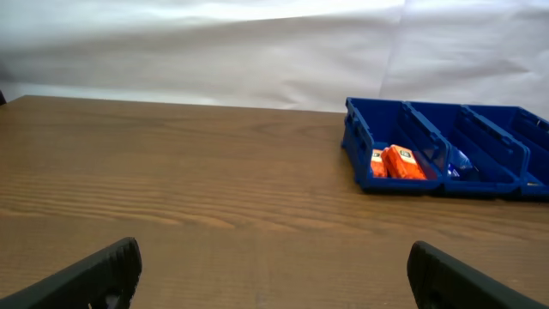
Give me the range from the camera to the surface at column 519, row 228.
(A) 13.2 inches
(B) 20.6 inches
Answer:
(A) 13.2 inches
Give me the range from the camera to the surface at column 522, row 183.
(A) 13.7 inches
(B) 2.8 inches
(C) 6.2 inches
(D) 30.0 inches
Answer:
(A) 13.7 inches
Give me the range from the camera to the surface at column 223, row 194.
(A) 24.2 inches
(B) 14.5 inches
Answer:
(B) 14.5 inches
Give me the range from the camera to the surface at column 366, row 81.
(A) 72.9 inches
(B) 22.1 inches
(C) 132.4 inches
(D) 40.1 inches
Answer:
(B) 22.1 inches
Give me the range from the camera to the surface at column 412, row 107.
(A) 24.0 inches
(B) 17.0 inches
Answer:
(B) 17.0 inches
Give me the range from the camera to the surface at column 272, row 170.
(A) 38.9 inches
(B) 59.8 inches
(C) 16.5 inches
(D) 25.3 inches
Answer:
(C) 16.5 inches
